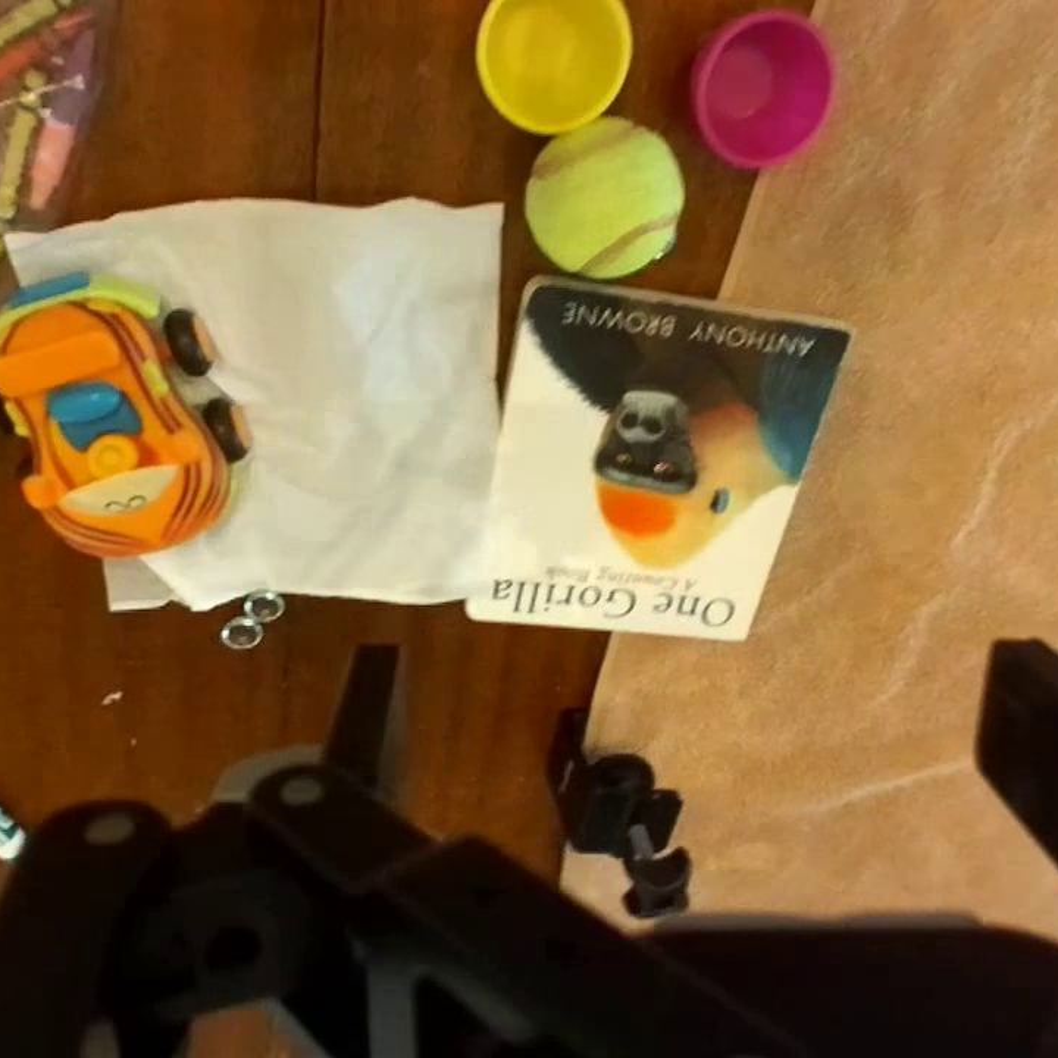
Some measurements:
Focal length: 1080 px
Q1. How wide must the gripper open to fit around the toy car at pixel x=94, y=357?
A1. About 0.081 m.

Q2. The length of the toy car at pixel x=94, y=357 is what?
A2. About 0.121 m.

Q3. Estimate the distance from the camera to the white paper towel at pixel x=343, y=296.
A3. About 0.474 m.

